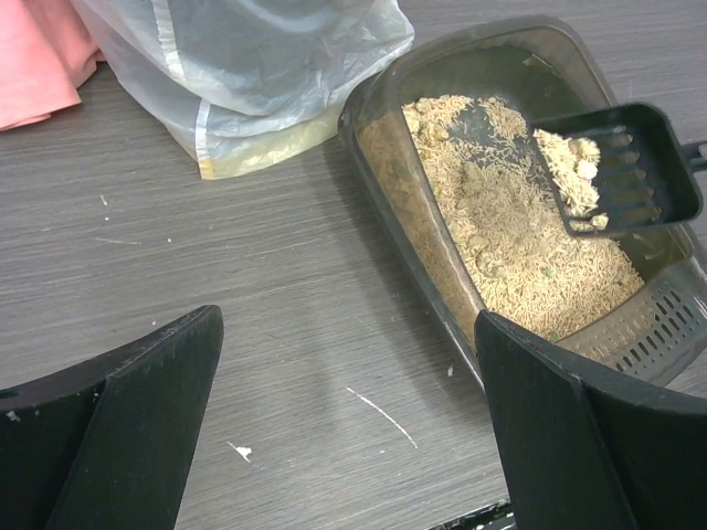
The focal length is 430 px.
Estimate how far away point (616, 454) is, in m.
0.070
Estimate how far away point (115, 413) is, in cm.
8.1
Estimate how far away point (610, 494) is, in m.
0.072
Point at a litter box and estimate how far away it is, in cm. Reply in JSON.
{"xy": [531, 61], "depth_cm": 43.9}
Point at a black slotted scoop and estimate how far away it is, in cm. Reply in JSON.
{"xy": [646, 187], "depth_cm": 32.0}
